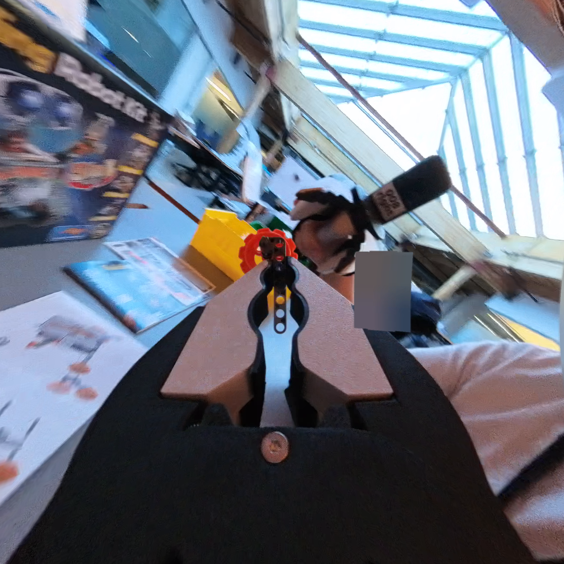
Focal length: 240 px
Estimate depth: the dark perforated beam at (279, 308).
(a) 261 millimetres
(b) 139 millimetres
(b)
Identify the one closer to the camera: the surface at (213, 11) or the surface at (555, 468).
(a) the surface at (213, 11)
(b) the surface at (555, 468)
(b)
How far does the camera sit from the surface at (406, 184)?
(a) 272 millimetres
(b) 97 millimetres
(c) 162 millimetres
(a)
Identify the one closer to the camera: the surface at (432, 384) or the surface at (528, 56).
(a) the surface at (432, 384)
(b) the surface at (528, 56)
(a)
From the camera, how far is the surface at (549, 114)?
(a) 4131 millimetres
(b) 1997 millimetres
(a)
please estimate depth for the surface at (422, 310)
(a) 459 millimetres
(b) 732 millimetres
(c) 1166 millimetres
(c)
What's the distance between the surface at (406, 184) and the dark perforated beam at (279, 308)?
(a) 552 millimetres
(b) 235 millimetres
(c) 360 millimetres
(b)
